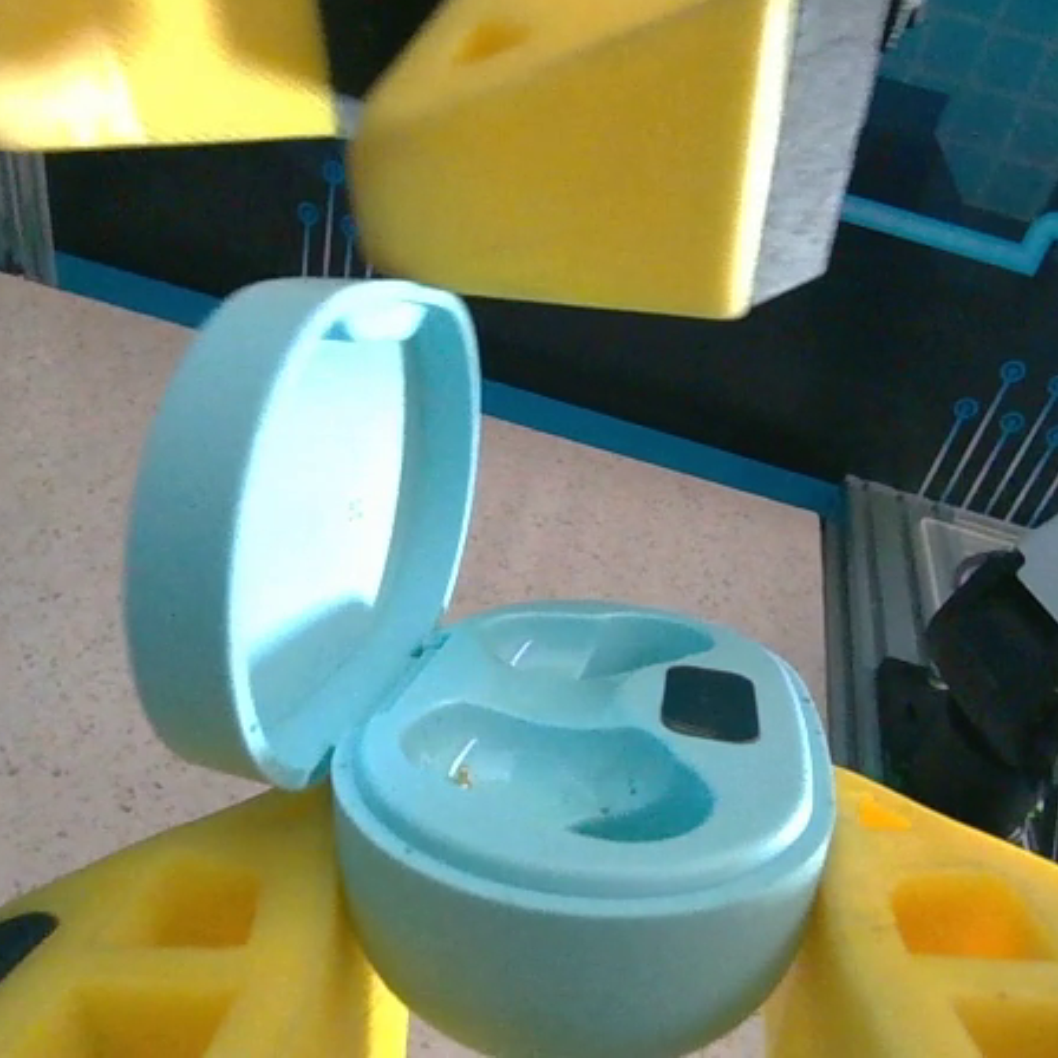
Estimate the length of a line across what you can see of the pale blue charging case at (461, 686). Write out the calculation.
True span ≈ 5.8 cm
Edges: (177, 370), (752, 1009)
Span in pixels = √((752 - 177)² + (1009 - 370)²) = 860 px
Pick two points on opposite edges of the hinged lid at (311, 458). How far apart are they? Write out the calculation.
True span ≈ 3.6 cm
Edges: (244, 774), (349, 284)
Span in pixels = √((349 - 244)² + (774 - 284)²) = 501 px
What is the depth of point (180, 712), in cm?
6.2
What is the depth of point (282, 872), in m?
0.068
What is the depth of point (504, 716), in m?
0.075
